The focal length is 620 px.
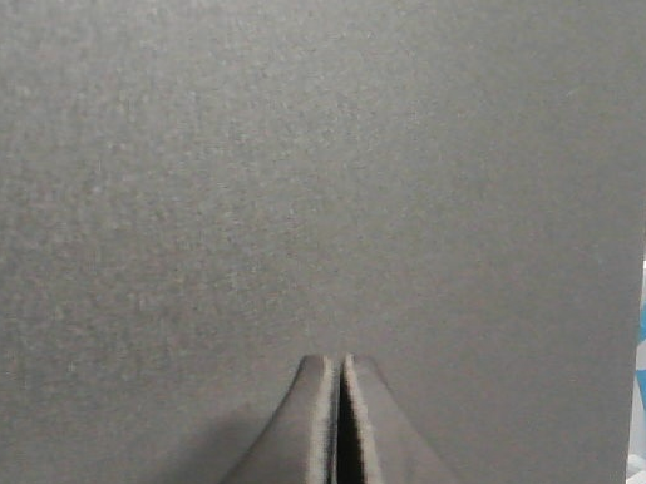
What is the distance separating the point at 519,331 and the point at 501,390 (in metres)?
0.022

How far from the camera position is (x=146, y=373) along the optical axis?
0.474ft

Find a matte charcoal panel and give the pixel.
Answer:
(289, 138)

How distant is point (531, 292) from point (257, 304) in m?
0.111

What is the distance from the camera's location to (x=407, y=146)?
181 mm

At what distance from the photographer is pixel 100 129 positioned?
13.5 cm

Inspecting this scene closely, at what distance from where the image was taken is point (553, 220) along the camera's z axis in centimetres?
22.5

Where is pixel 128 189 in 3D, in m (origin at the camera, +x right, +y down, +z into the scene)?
(-0.043, -0.012, 0.139)

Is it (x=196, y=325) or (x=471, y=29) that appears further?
(x=471, y=29)

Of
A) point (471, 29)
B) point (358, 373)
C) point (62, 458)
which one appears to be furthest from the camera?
point (471, 29)

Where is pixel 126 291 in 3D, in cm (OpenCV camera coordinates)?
(-4.4, 1.1, 14.0)

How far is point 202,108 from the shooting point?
0.147 metres

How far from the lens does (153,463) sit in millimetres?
149

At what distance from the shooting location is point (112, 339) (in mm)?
140

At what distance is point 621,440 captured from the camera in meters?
0.269

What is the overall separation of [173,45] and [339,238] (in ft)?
0.215

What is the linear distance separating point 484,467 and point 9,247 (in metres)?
0.172

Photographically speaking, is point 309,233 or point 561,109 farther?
point 561,109
